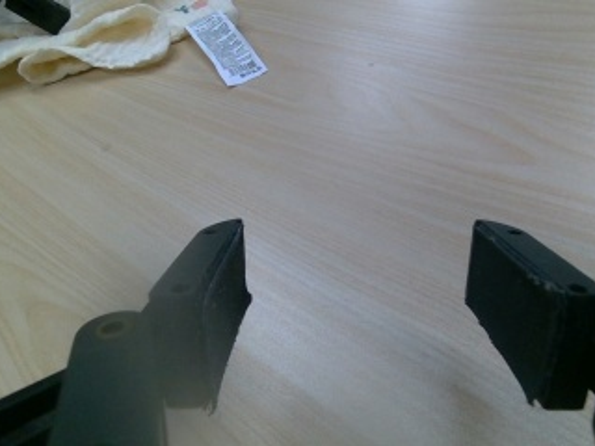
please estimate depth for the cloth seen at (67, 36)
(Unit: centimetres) About 31.0cm.
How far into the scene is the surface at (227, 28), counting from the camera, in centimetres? About 28.5cm.
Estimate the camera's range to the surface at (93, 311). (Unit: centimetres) About 16.5cm.
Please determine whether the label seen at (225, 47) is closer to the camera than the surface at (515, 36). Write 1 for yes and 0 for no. 0
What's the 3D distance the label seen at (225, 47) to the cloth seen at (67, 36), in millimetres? About 129mm.
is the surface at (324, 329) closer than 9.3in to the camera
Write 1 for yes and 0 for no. 1
